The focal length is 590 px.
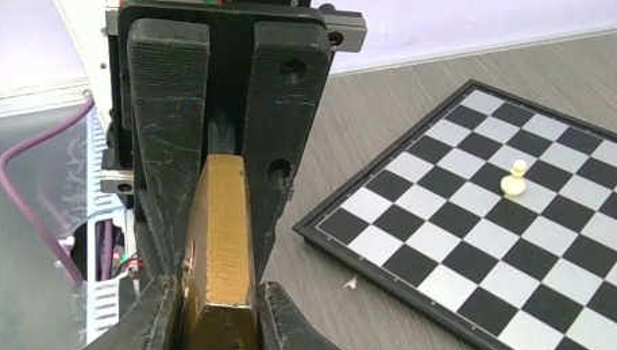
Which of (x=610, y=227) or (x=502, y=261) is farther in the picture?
(x=610, y=227)

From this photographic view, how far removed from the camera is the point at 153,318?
0.108m

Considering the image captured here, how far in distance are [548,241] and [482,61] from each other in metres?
0.322

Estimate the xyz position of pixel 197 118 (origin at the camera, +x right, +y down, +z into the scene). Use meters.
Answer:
(-0.033, -0.016, 0.170)

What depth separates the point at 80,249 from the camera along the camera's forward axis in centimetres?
53.4

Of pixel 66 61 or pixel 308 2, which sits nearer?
pixel 308 2

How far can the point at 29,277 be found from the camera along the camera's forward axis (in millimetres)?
504

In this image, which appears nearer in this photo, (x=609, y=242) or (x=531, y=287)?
(x=531, y=287)

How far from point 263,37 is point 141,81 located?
0.119ft

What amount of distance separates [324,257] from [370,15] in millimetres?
396

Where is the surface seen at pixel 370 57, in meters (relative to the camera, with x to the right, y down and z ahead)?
(0.078, -0.153, 0.805)

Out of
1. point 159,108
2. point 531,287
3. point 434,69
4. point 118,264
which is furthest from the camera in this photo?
point 434,69

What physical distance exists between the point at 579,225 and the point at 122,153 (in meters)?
0.451

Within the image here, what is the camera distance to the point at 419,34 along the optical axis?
2.774 ft

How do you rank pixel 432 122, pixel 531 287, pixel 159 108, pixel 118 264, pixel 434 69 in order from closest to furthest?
pixel 159 108, pixel 531 287, pixel 118 264, pixel 432 122, pixel 434 69

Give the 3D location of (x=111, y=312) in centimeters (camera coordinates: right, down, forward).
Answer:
(-17.1, 11.9, 48.0)

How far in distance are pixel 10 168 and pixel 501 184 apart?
20.31 inches

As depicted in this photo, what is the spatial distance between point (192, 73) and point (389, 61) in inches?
26.05

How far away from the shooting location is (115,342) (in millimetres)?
94

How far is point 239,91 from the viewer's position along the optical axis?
0.593 feet

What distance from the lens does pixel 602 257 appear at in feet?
1.692

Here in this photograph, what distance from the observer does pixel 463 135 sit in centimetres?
63.8

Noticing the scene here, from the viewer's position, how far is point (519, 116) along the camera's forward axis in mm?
663
